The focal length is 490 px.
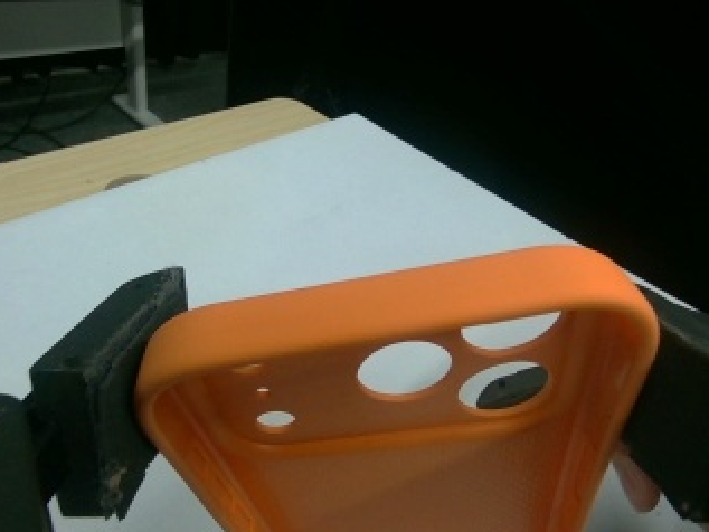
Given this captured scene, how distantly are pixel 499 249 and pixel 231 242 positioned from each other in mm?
209

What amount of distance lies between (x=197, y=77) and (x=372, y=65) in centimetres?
106.0

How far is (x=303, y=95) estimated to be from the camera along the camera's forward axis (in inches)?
59.43

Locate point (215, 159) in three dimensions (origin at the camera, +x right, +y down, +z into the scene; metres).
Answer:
(-0.114, -0.087, 0.392)

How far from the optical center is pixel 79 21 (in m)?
1.412

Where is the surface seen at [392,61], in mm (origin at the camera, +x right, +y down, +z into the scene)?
(95, -519, 1233)

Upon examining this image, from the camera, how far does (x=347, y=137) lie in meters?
0.470

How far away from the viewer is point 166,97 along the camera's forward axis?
1857 millimetres

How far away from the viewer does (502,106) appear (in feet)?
3.198

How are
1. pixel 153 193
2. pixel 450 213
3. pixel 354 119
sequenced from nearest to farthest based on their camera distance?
pixel 153 193 → pixel 450 213 → pixel 354 119

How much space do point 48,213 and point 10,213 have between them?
0.049 m

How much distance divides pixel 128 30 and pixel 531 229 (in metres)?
1.559

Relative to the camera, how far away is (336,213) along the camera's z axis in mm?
375

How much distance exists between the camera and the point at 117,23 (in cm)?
150.7

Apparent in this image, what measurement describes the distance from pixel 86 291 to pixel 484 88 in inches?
36.50

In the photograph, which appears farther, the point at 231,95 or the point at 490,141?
the point at 231,95

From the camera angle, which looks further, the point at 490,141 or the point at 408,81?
the point at 408,81

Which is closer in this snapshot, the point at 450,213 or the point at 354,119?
the point at 450,213

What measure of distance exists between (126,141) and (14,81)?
172.0 cm

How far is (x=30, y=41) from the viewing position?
1344mm

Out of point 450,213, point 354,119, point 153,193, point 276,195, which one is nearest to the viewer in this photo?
point 153,193

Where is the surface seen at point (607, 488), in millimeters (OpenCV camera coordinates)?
(131, 115, 255)

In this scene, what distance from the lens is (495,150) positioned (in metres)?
1.015
